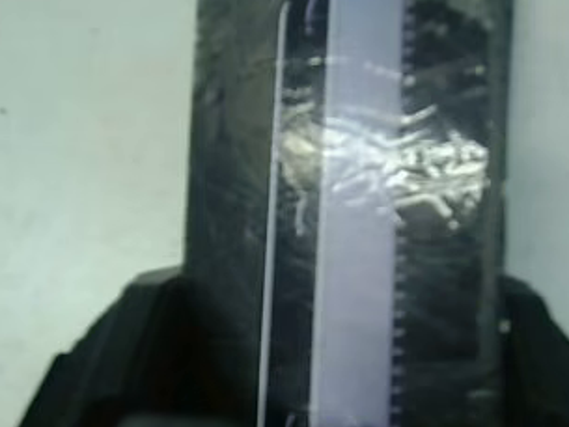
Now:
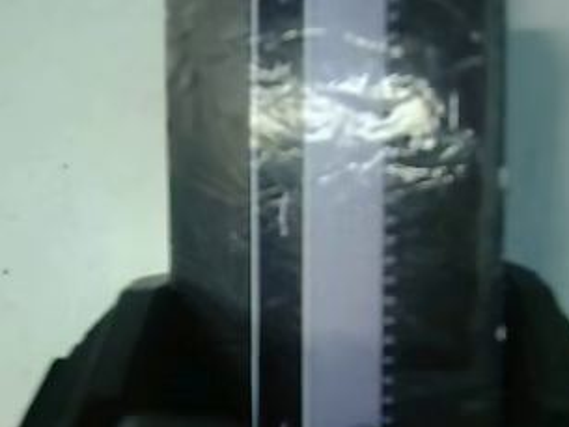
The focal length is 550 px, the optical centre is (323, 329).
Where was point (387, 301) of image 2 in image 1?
moved
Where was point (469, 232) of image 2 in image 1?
moved
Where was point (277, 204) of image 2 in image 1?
moved
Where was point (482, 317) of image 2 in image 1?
moved
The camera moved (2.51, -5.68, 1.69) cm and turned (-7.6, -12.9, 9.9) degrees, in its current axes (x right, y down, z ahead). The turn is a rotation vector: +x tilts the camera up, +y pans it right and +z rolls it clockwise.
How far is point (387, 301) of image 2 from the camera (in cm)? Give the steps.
Match in image 1: it moved, so can't triangulate
Depth: about 8.7 cm
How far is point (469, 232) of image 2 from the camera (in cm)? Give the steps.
Match in image 1: it moved, so can't triangulate
Depth: about 8.5 cm
